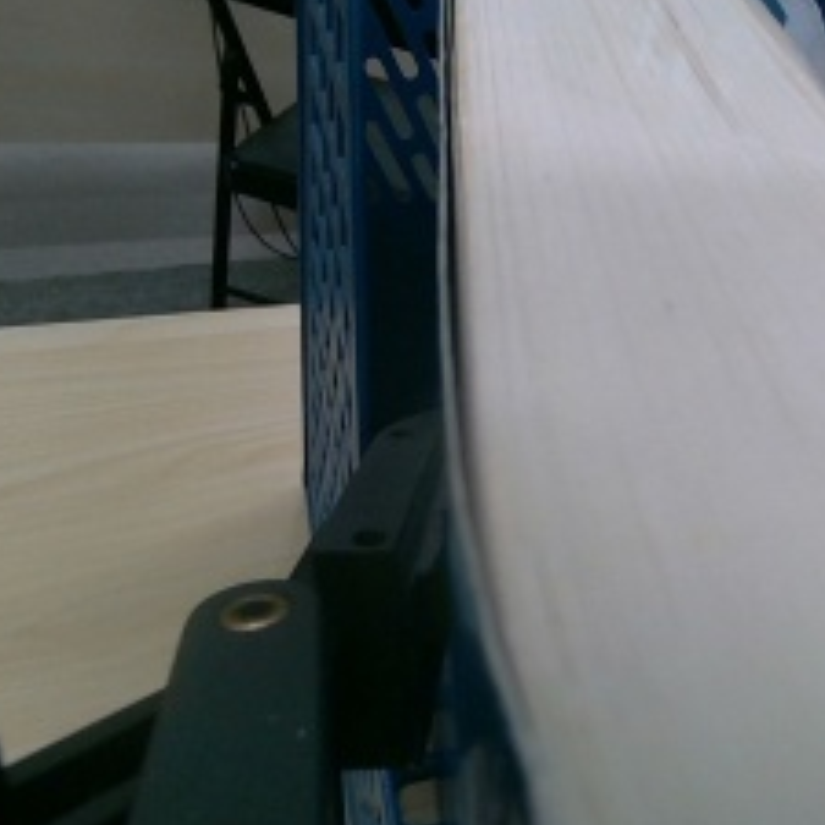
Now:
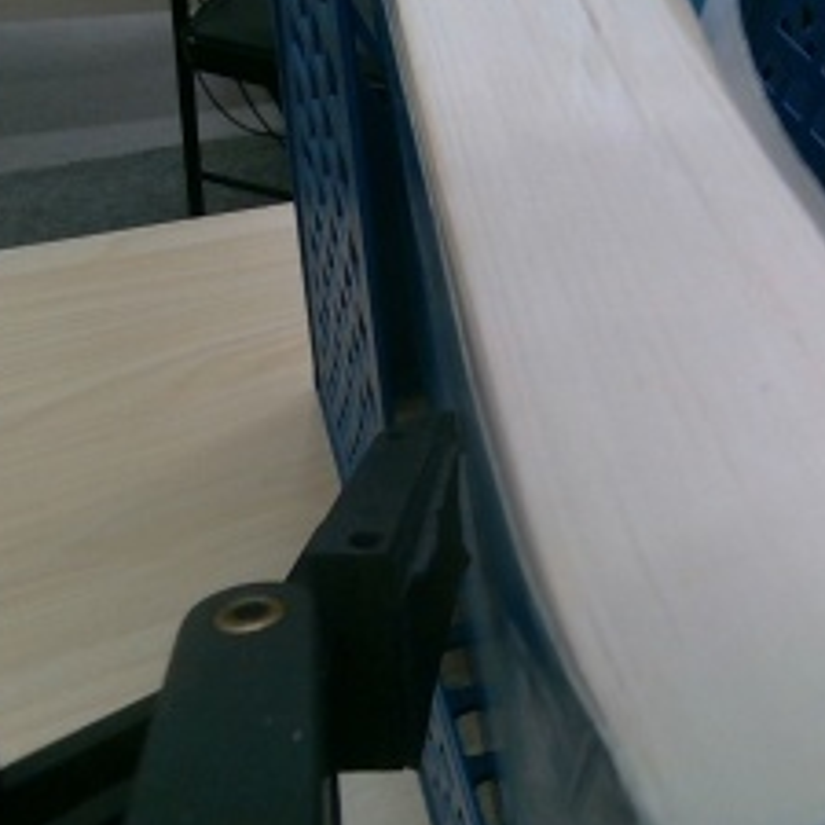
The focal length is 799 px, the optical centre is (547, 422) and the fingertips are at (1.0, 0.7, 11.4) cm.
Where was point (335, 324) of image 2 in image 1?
[326, 409]
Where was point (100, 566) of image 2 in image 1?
[45, 656]
